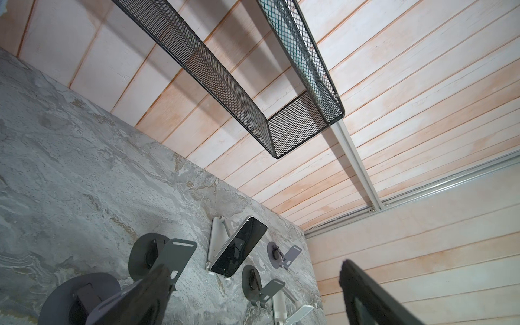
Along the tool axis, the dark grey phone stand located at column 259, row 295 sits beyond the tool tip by 20.9 cm.
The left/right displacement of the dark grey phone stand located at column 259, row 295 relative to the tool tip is 1.5 cm to the right.
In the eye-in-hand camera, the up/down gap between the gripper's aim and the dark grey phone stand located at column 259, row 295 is 37.5 cm down.
